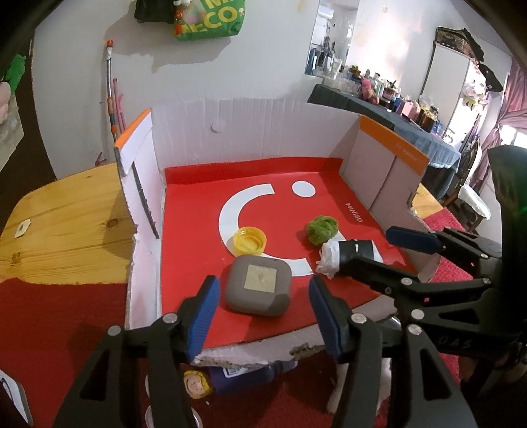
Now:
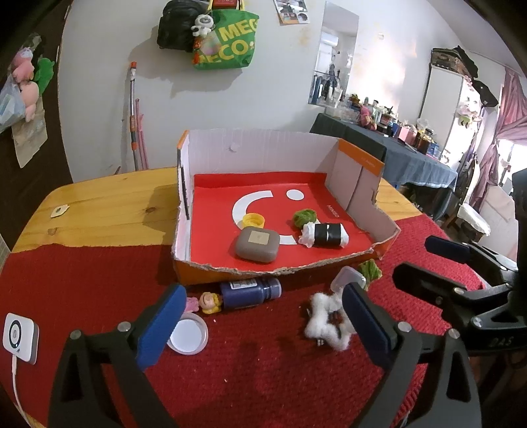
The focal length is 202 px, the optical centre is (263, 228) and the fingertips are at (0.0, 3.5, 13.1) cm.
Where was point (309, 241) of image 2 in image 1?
[332, 270]
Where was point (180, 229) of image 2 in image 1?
[136, 277]
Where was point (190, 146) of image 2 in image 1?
[155, 129]
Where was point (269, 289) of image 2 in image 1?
[280, 365]
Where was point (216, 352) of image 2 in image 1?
out of view
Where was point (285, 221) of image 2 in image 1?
[294, 233]
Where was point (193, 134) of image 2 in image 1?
[158, 112]
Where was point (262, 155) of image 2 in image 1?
[260, 135]
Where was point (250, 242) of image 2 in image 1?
[248, 290]
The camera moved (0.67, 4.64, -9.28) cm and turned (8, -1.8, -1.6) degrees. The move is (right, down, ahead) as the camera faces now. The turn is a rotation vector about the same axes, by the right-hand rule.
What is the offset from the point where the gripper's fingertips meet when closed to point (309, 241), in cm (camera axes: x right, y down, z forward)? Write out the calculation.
In image 1: (332, 270)
Lens distortion: small
Without the rotation = (332, 270) rotated by (-8, 1.8, 1.6) degrees = (341, 303)
Shift in y = 303 - 241 = 62 px
Pixels from centre = 303 - 228 = 75 px
Depth = (focal length * move down - pixels from centre * move ahead) / shift = (202 * 4.64 - 75 * (-9.28)) / 62 = (937.28 - (-696)) / 62 = 1633.28 / 62 = 26.3 cm
Right of the camera = (x - centre x) * depth / focal length = (309 - 263) * 26.3 / 202 = 6.0 cm
Down from the camera = (y - centre y) * depth / focal length = (241 - 228) * 26.3 / 202 = 1.7 cm
Offset = (right, down, depth) - fingertips = (6.0, 1.7, 26.3) - (0.0, 3.5, 13.1) = (6.0, -1.8, 13.2) cm
Between the fingers? no
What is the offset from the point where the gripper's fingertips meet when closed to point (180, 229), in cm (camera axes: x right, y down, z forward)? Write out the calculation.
In image 1: (136, 277)
Lens distortion: large, but it mostly cancels out here
Without the rotation = (136, 277) rotated by (-8, 1.8, 1.6) degrees = (138, 303)
Shift in y = 303 - 229 = 74 px
Pixels from centre = 303 - 228 = 75 px
Depth = (focal length * move down - pixels from centre * move ahead) / shift = (202 * 4.64 - 75 * (-9.28)) / 74 = (937.28 - (-696)) / 74 = 1633.28 / 74 = 22.1 cm
Right of the camera ~ -9.6 cm
Down from the camera ~ 0.2 cm
Offset = (right, down, depth) - fingertips = (-9.6, 0.2, 22.1) - (0.0, 3.5, 13.1) = (-9.6, -3.3, 9.0) cm
Between the fingers? no
